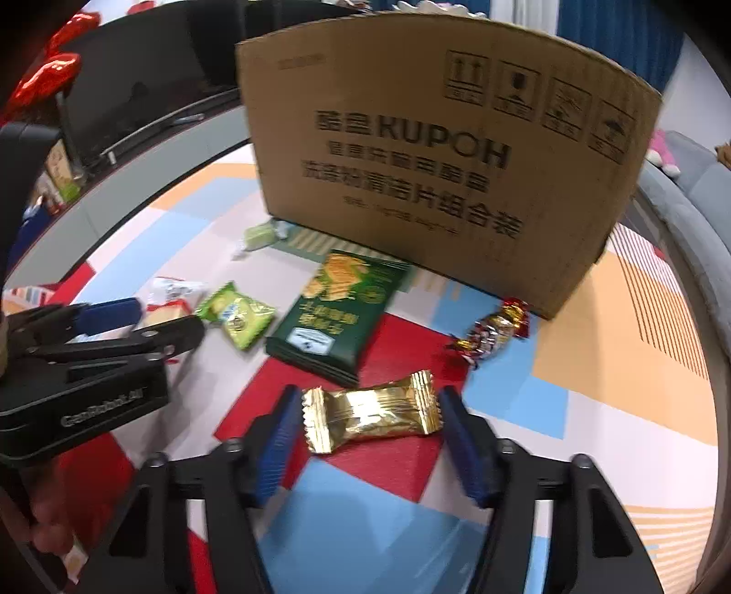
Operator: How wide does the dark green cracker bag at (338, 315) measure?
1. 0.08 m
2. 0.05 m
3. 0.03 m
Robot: 2. 0.05 m
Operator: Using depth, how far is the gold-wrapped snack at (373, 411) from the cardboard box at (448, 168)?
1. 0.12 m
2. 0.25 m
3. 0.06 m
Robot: 1. 0.12 m
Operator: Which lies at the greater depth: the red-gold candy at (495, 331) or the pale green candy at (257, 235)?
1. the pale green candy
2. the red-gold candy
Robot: 1. the pale green candy
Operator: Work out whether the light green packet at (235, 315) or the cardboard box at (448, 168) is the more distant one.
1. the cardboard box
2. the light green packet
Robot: 2. the light green packet
